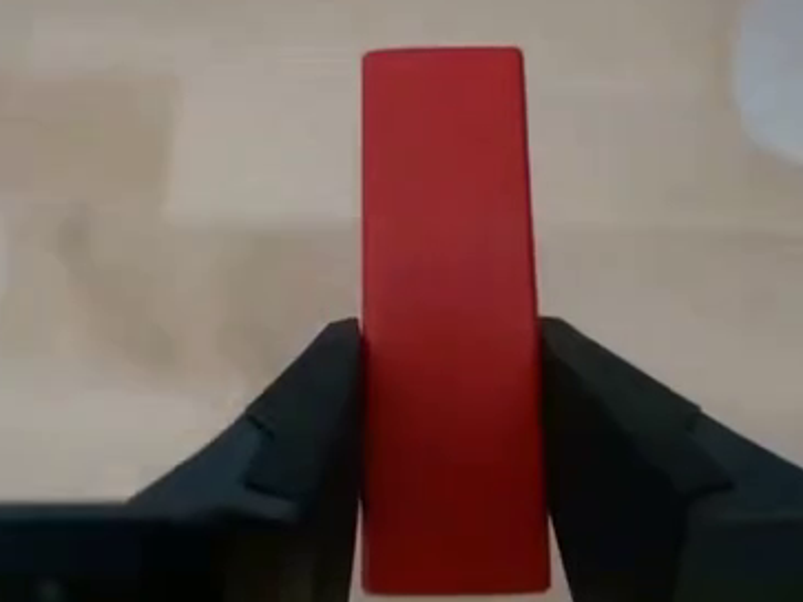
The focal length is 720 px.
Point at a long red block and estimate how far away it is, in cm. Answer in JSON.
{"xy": [445, 271], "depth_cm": 9.5}
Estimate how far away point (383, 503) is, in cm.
8.8
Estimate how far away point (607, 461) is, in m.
0.07
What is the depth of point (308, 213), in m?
0.21
